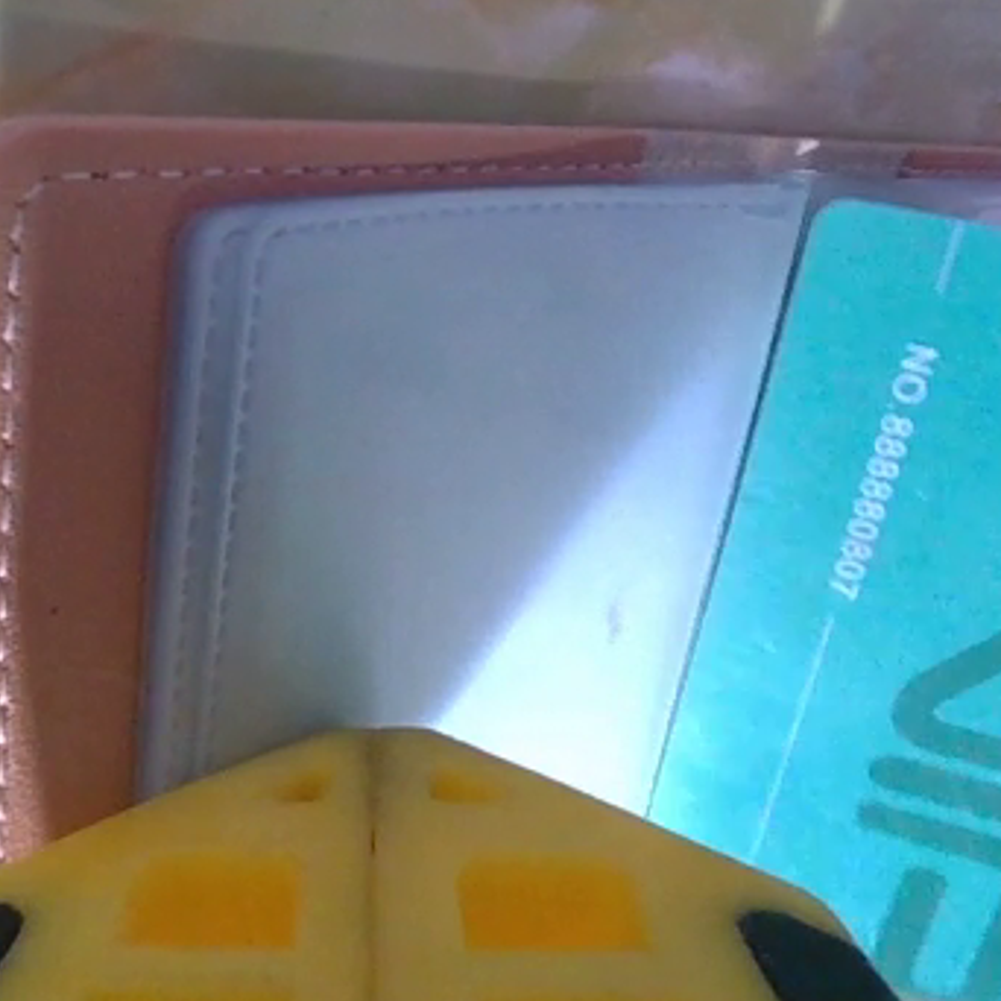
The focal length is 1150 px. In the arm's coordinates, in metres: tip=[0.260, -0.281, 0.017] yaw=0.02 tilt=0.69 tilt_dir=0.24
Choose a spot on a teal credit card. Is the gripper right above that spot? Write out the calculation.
Teal credit card: pixel (946, 621)
Going straight down, the gripper lands at: (373, 718)
Offset right in the picture ~ 0.055 m
Offset up in the picture ~ -0.002 m
Picture right, in the arm's axes = (cos(yaw), sin(yaw)) = (cos(0.02), sin(0.02)) = (1.000, 0.020)
Picture up, in the arm's axes = (-sin(yaw), cos(yaw)) = (-0.020, 1.000)
Move = offset right * picture right + offset up * picture up = 0.055 * (1.000, 0.020) + (-0.002) * (-0.020, 1.000) = (0.055, -0.001) m
Target = tip + move = (0.260, -0.281) + (0.055, -0.001) = (0.315, -0.282) m
Length of the move = sqrt(0.055**2 + (-0.001)**2) = 0.055 m
Lined up (within 0.02 m)? 0.055 >= 0.02, so no
